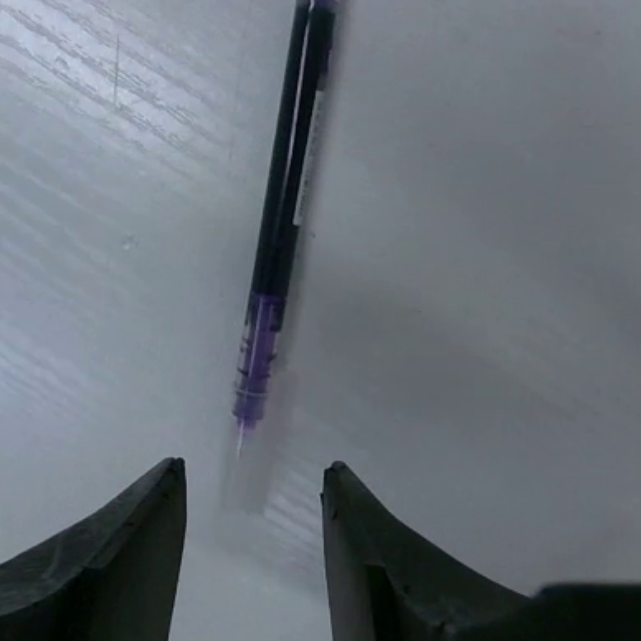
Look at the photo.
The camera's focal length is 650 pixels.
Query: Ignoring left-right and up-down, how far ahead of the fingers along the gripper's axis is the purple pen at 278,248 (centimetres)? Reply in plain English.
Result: Depth-wise, along the approach, the purple pen at 278,248 lies in front of the fingers by 4.7 centimetres.
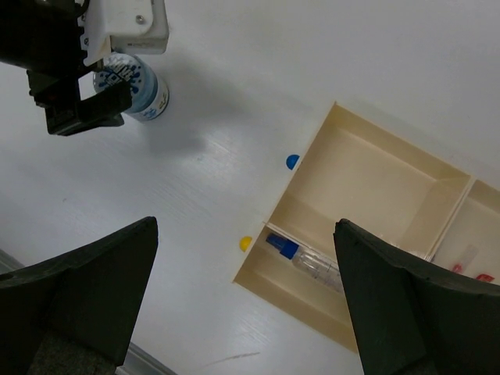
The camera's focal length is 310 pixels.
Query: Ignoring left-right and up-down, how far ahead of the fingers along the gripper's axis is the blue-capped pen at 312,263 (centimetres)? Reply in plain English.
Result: Depth-wise, along the approach, the blue-capped pen at 312,263 lies in front of the fingers by 8.8 centimetres.
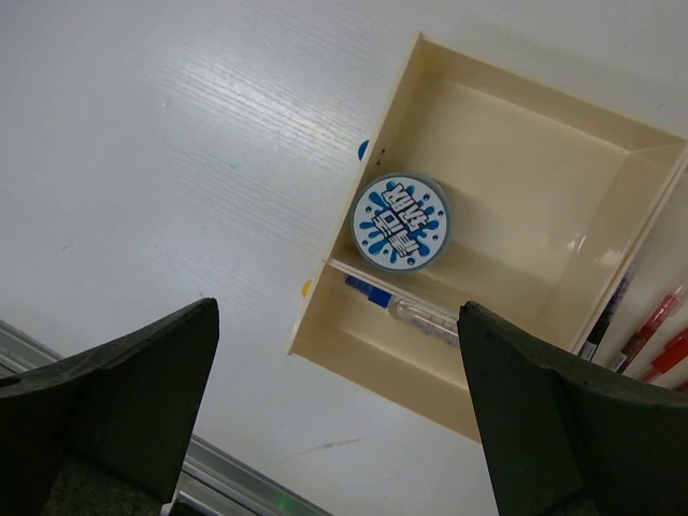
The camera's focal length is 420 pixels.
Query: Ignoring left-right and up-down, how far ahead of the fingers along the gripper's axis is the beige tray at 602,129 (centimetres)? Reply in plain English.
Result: Depth-wise, along the approach, the beige tray at 602,129 lies in front of the fingers by 15.8 centimetres.
